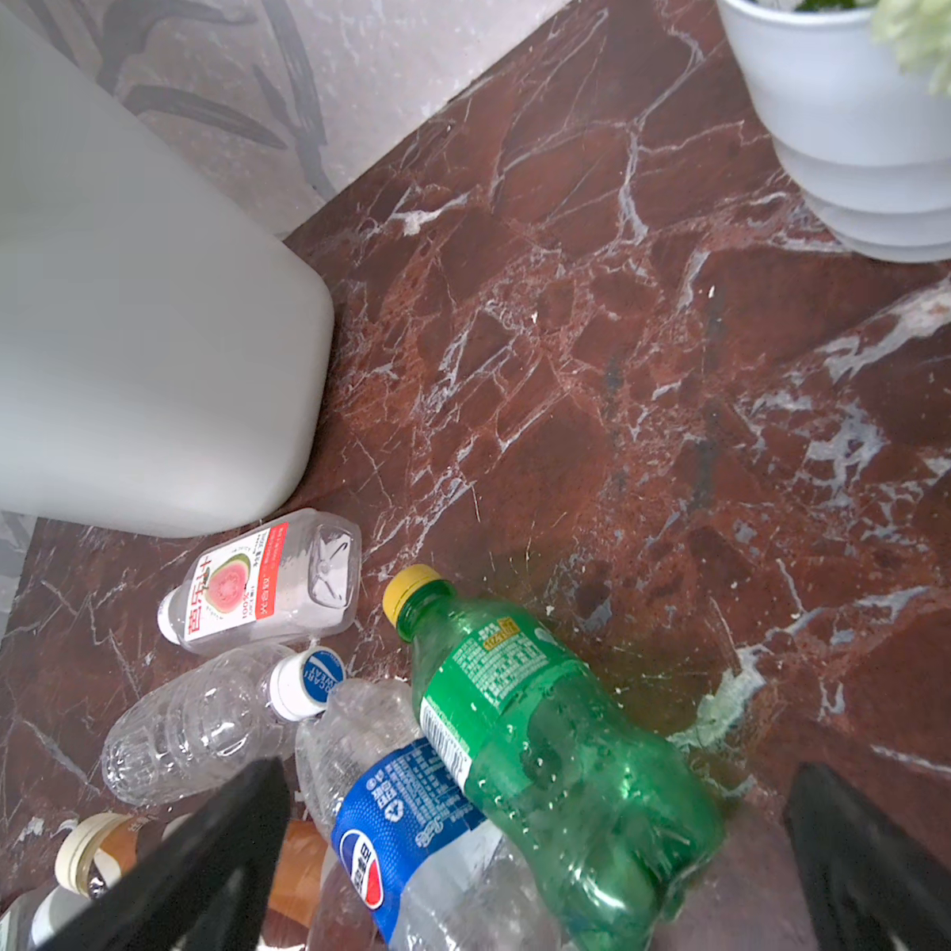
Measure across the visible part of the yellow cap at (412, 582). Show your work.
Real span: about 2.8 cm
Edges: (384, 611), (429, 566)
Span in pixels = sqrt((429 - 384)^2 + (611 - 566)^2) = 64 px
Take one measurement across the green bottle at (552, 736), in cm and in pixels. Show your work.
Real span: about 5.7 cm
Edges: (470, 799), (608, 695)
Span in pixels = sqrt((608 - 470)^2 + (799 - 695)^2) = 173 px
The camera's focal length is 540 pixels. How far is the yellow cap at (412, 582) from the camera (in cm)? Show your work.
Depth = focal length * real span / span in pixels = 540 * 2.8 / 64 = 23.6 cm
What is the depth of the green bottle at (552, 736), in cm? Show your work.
Depth = focal length * real span / span in pixels = 540 * 5.7 / 173 = 17.8 cm
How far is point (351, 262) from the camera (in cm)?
44.5
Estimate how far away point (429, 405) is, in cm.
34.1
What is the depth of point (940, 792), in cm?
16.1
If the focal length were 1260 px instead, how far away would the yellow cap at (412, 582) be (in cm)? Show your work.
Depth = focal length * real span / span in pixels = 1260 * 2.8 / 64 = 55.1 cm
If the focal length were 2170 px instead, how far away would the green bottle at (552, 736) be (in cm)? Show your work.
Depth = focal length * real span / span in pixels = 2170 * 5.7 / 173 = 71.5 cm
